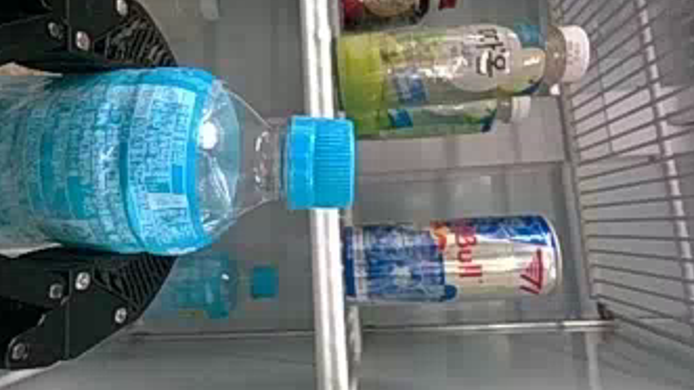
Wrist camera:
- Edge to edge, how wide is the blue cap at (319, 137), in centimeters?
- 2.2 centimeters
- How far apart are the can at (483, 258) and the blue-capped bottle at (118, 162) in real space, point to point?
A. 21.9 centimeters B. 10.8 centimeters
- A.
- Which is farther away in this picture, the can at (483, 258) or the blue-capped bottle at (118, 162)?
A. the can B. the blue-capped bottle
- A.
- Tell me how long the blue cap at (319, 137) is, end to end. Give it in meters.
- 0.031 meters
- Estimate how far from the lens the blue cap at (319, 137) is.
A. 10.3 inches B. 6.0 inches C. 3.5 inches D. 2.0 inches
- B.
